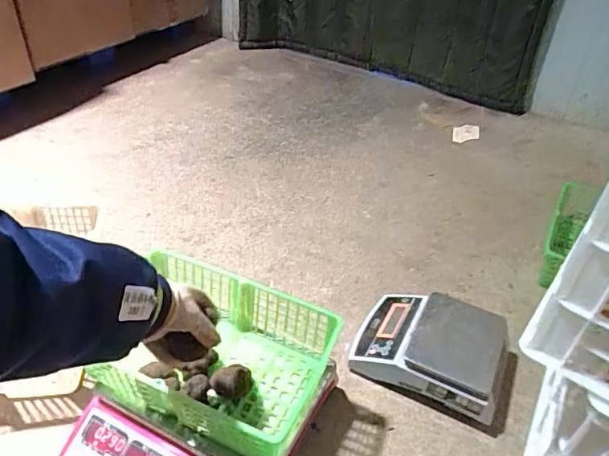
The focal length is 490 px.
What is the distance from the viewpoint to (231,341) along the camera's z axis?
31.18 inches

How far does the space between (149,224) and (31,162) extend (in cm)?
42.5

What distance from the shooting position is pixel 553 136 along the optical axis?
1.643 metres

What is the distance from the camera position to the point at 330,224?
122.8cm

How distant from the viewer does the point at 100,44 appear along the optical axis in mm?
1727

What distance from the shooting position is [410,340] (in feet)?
2.726

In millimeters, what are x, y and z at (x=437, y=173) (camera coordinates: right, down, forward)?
(396, -164, 1464)

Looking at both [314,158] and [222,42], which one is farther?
[222,42]

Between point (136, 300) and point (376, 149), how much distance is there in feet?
4.032

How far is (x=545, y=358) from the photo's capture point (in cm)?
56.0

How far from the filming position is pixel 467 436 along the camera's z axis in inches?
31.29

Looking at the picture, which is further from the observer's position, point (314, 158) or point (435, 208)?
point (314, 158)

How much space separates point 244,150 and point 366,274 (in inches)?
25.57

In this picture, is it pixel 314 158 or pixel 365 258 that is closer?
pixel 365 258

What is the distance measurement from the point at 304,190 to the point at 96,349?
38.35 inches

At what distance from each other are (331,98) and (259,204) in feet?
2.483

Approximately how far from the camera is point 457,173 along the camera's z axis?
1455mm

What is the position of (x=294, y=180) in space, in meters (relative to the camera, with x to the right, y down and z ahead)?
(-0.029, -0.136, 1.399)

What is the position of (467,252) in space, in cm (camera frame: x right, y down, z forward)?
(39.1, 5.9, 117.3)

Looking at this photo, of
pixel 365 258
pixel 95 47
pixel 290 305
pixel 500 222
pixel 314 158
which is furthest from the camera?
pixel 95 47

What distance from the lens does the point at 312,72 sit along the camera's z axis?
216.3 centimetres

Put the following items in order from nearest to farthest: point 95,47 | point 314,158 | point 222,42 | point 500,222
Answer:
point 500,222, point 314,158, point 95,47, point 222,42

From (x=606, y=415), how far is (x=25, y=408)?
0.814m
